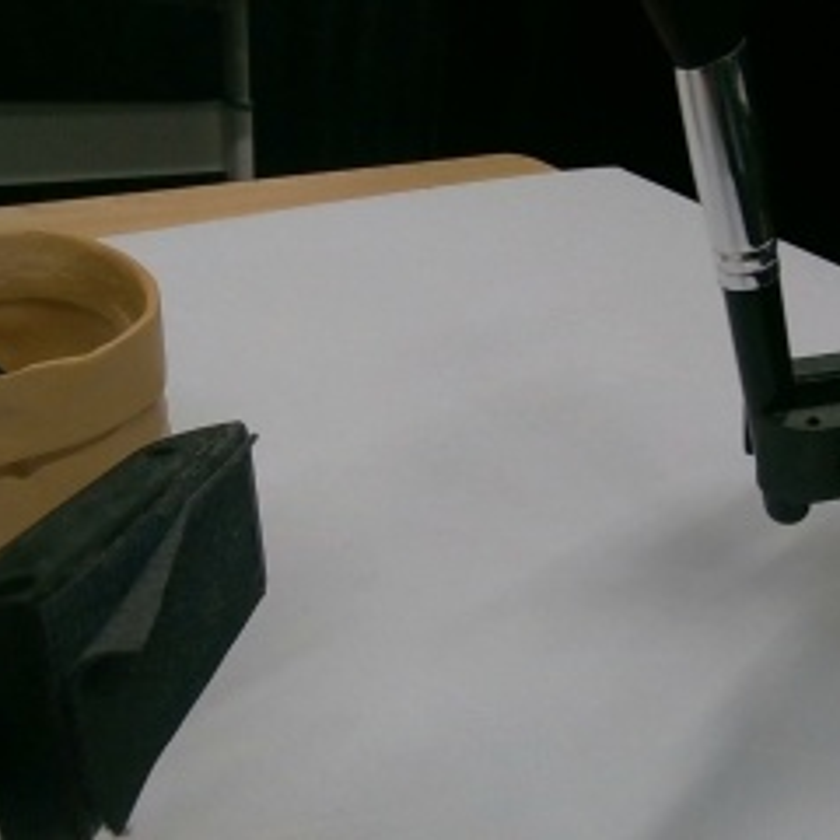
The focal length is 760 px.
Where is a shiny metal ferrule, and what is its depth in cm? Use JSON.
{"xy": [712, 85], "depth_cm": 12.9}
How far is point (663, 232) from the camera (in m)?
0.499
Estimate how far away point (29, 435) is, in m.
0.141
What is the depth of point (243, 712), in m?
0.172
